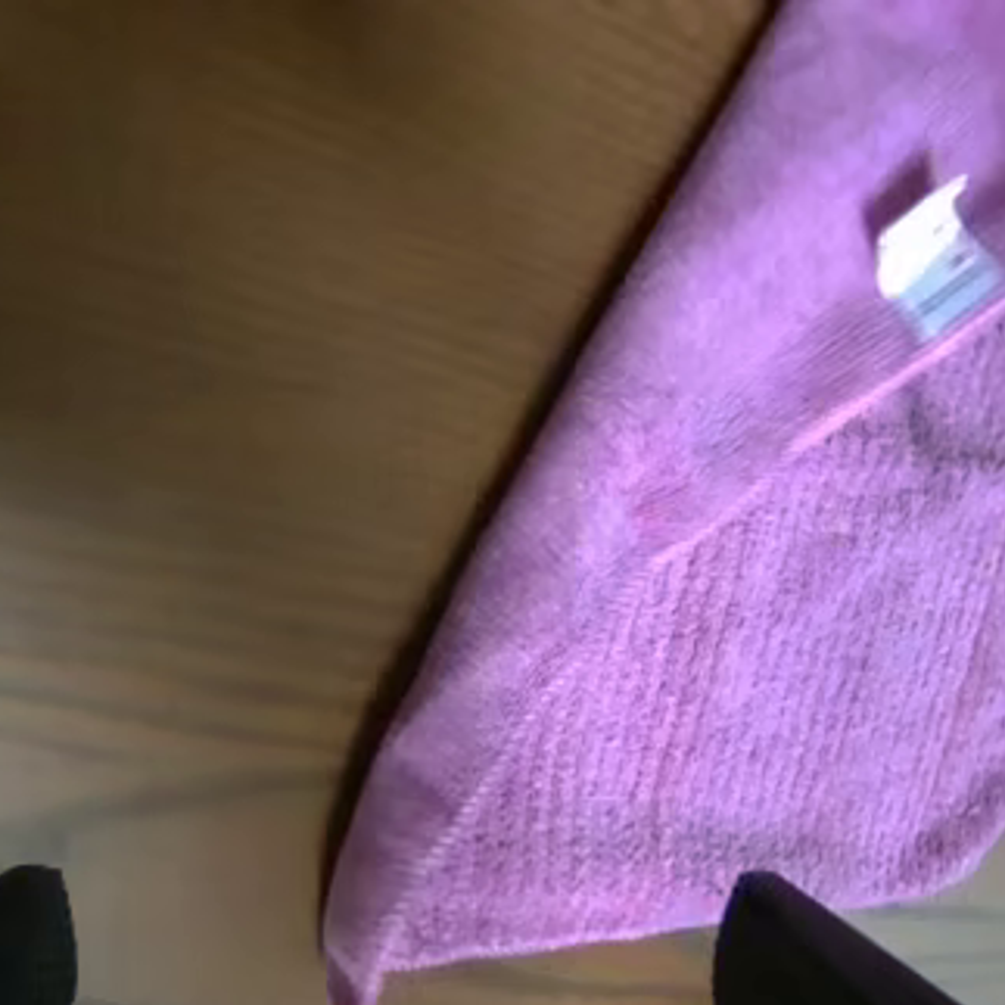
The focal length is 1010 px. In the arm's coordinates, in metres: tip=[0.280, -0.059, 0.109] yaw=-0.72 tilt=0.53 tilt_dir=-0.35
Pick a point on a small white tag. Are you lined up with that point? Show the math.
Small white tag: pixel (941, 278)
Going straight down, the gripper lands at: (84, 587)
Error right in the image ~ 0.216 m
Error up in the image ~ 0.060 m
Image right, in the arm's axes = (cos(yaw), sin(yaw)) = (cos(-0.72), sin(-0.72)) = (0.752, -0.659)
Image up, in the arm's axes = (-sin(yaw), cos(yaw)) = (0.659, 0.752)
Move = error right * image right + error up * image up = 0.216 * (0.752, -0.659) + 0.060 * (0.659, 0.752) = (0.202, -0.097) m
New position = tip + move = (0.280, -0.059) + (0.202, -0.097) = (0.482, -0.156) m
Length of the move = sqrt(0.202**2 + (-0.097)**2) = 0.224 m
Lined up (within 0.02 m)? 0.224 >= 0.02, so no
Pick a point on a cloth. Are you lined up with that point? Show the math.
Cloth: pixel (745, 654)
Going straight down, the gripper lands at: (84, 587)
Error right in the image ~ 0.179 m
Error up in the image ~ -0.044 m
Image right, in the arm's axes = (cos(yaw), sin(yaw)) = (cos(-0.72), sin(-0.72)) = (0.752, -0.659)
Image up, in the arm's axes = (-sin(yaw), cos(yaw)) = (0.659, 0.752)
Move = error right * image right + error up * image up = 0.179 * (0.752, -0.659) + (-0.044) * (0.659, 0.752) = (0.106, -0.151) m
New position = tip + move = (0.280, -0.059) + (0.106, -0.151) = (0.386, -0.210) m
Length of the move = sqrt(0.106**2 + (-0.151)**2) = 0.184 m
Lined up (within 0.02 m)? 0.184 >= 0.02, so no
